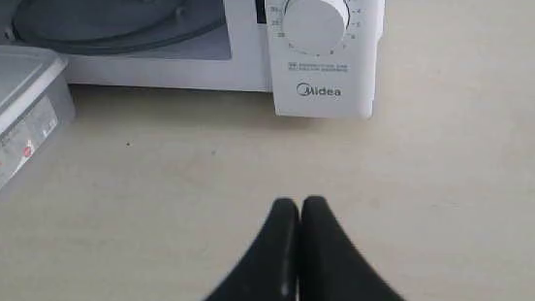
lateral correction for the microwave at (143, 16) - Left
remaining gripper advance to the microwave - 362 millimeters
